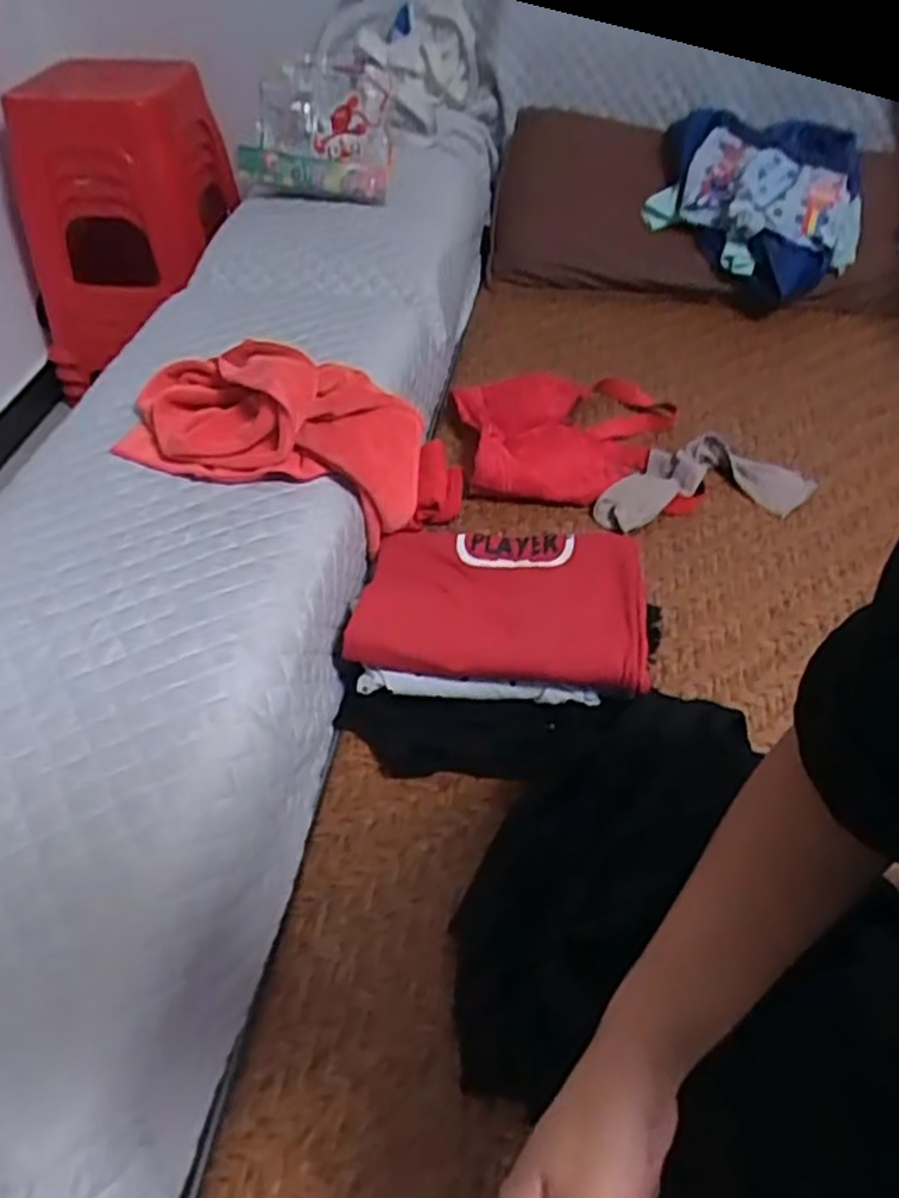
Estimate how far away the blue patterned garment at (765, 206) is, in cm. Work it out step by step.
Edges: (641, 210), (861, 210)
True span ≈ 32.5 cm
Span in the image = 861 - 641 = 220 px
Focal length ≈ 830 px
Depth = focal length × true span / span in the image = 830 × 32.5 / 220 = 122.6 cm
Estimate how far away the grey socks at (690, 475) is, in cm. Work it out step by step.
Edges: (594, 506), (816, 483)
True span ≈ 25.4 cm
Span in the image = √((816 - 594)² + (506 - 483)²) = 223 px
Depth = focal length × true span / span in the image = 830 × 25.4 / 223 = 94.5 cm
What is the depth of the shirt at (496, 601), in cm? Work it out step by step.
Edges: (357, 599), (648, 614)
True span ≈ 25.0 cm
Span in the image = √((648 - 357)² + (614 - 599)²) = 291 px
Depth = focal length × true span / span in the image = 830 × 25.0 / 291 = 71.3 cm
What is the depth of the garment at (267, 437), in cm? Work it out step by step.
Edges: (149, 381), (461, 507)
True span ≈ 30.1 cm
Span in the image = √((461 - 149)² + (507 - 381)²) = 336 px
Depth = focal length × true span / span in the image = 830 × 30.1 / 336 = 74.4 cm
